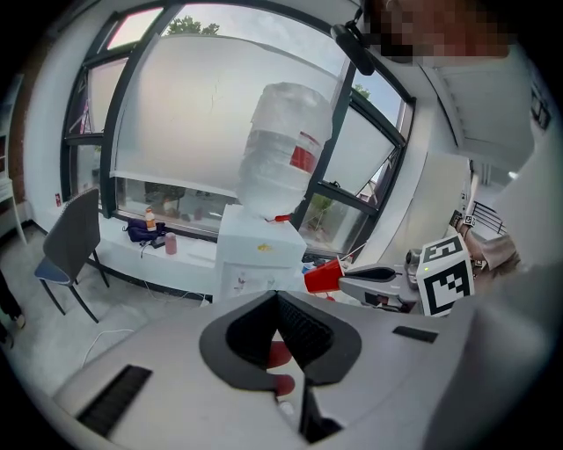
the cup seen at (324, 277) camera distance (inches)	8.9
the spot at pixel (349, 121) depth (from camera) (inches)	34.6
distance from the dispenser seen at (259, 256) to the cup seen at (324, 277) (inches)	9.0
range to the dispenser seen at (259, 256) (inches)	16.0
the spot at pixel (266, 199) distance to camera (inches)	15.3
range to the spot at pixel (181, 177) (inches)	31.4
